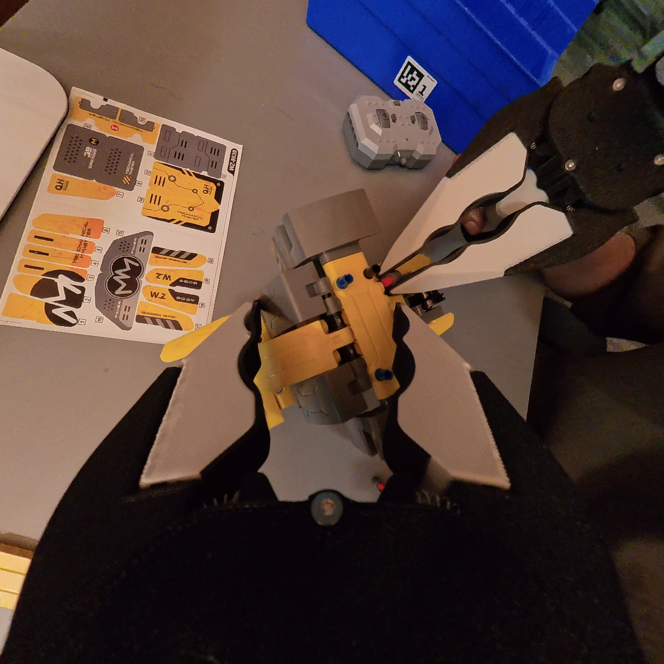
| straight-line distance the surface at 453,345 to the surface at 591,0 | 43.9 centimetres |
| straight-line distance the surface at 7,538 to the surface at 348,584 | 25.0 centimetres |
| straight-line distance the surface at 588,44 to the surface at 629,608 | 349.8 centimetres |
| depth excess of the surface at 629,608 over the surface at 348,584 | 18.1 centimetres |
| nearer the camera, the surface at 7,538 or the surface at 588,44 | the surface at 7,538 |
